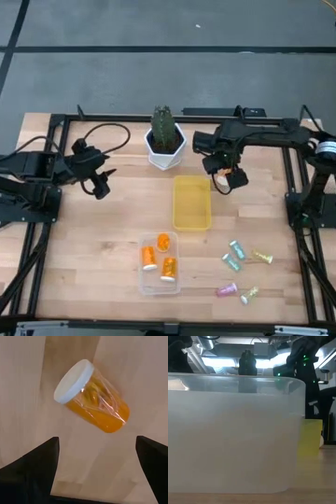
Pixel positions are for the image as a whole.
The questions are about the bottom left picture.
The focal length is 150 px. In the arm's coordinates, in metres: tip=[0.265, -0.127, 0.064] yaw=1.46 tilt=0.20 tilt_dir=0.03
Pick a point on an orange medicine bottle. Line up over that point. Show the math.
Orange medicine bottle: pixel (92, 396)
Where the gripper would land: (92, 421)
Offset right in the picture ≈ -0.001 m
Offset up in the picture ≈ 0.023 m
Picture right, in the arm's axes = (cos(yaw), sin(yaw)) = (cos(1.46), sin(1.46)) = (0.111, 0.994)
Picture up, in the arm's axes = (-sin(yaw), cos(yaw)) = (-0.994, 0.111)
Move = offset right × picture right + offset up × picture up = -0.001 × (0.111, 0.994) + 0.023 × (-0.994, 0.111) = (-0.023, 0.002) m
New position = tip + move = (0.265, -0.127) + (-0.023, 0.002) = (0.242, -0.125) m
Length of the move = √((-0.023)² + 0.002²) = 0.023 m
Lined up before moving (within 0.02 m)? 0.023 ≥ 0.02, so no
